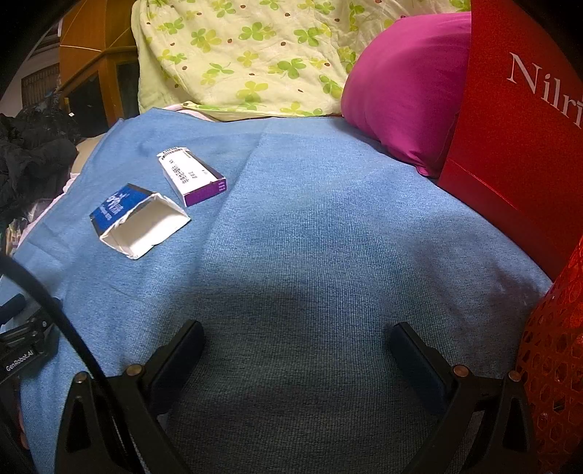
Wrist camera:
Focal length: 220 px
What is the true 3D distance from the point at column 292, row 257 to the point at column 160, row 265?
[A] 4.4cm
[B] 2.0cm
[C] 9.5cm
C

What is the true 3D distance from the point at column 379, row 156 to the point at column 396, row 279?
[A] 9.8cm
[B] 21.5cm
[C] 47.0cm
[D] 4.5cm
B

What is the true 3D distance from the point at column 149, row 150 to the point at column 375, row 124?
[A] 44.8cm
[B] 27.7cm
A

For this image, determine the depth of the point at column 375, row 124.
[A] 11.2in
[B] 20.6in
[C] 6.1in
A

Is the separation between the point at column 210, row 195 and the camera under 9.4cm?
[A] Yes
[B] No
B

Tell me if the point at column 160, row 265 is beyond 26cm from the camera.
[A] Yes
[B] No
B

